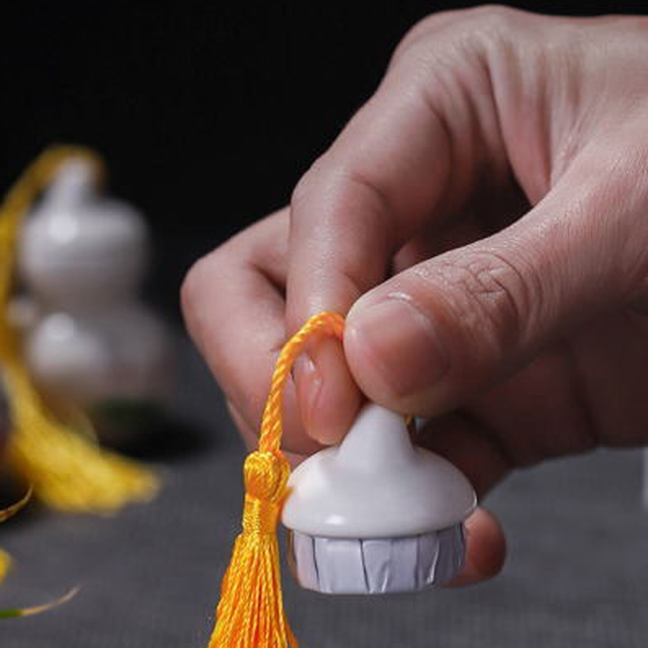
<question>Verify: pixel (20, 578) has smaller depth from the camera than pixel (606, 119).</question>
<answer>no</answer>
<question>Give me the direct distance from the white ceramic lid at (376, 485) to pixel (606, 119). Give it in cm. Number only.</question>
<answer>10.8</answer>
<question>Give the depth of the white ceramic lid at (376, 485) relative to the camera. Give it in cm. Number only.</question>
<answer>37.2</answer>
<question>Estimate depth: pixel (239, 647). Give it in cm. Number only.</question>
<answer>38.7</answer>
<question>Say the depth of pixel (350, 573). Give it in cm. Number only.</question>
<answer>37.2</answer>
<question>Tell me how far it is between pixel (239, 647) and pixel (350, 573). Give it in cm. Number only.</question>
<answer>2.9</answer>
